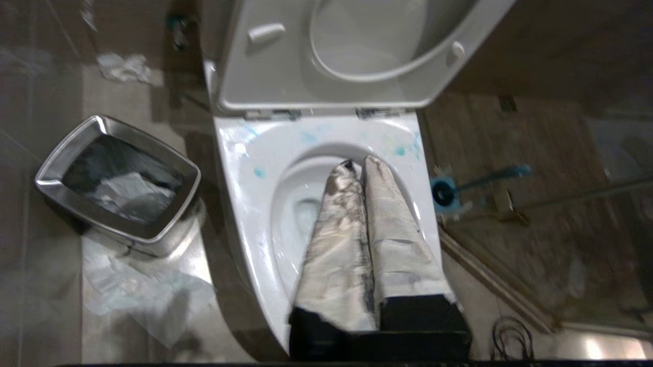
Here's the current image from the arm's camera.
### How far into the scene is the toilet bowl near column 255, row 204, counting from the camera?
53.8 centimetres

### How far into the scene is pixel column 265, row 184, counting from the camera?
55.4 centimetres

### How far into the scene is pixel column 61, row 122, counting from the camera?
75.7 centimetres

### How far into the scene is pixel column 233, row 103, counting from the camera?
53.0 centimetres

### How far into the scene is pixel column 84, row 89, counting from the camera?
94.8 centimetres

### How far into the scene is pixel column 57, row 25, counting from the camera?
79.4 centimetres

